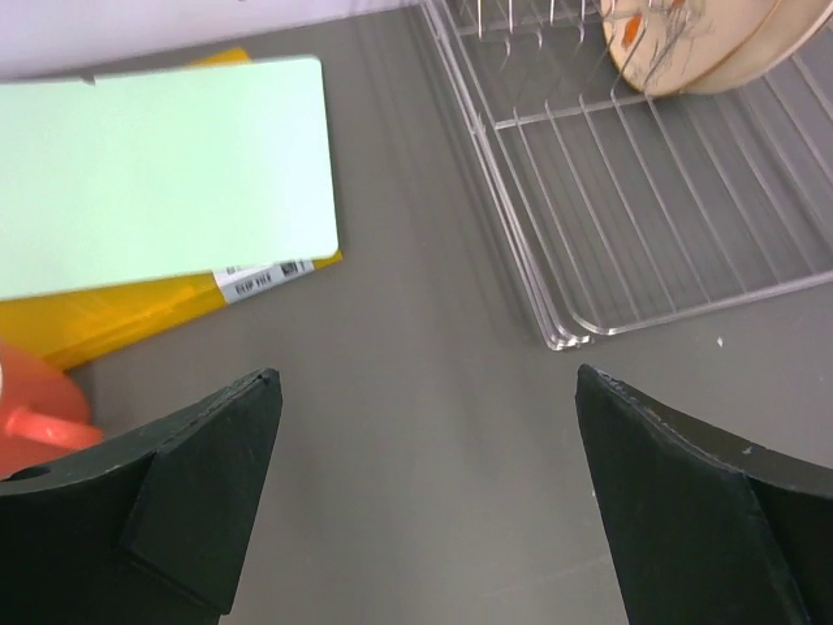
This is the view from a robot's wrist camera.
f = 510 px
Query: Must the end effector translate rightward to align with the cream bird-painted plate near (667,44)?
Result: yes
Query: Must the end effector translate rightward to align with the dish rack near (648,211)?
Result: yes
Query: Must the end effector translate rightward to align with the green folder near (139,176)?
Result: no
Query: Must the end effector translate rightward to align with the plain cream round ceramic plate near (794,22)?
Result: yes
Query: What's the depth to the dish rack near (648,211)?
Result: approx. 42.4 cm
Query: The cream bird-painted plate near (667,44) — how far ahead of the fingertips along the approach axis?
Result: approx. 34.5 cm
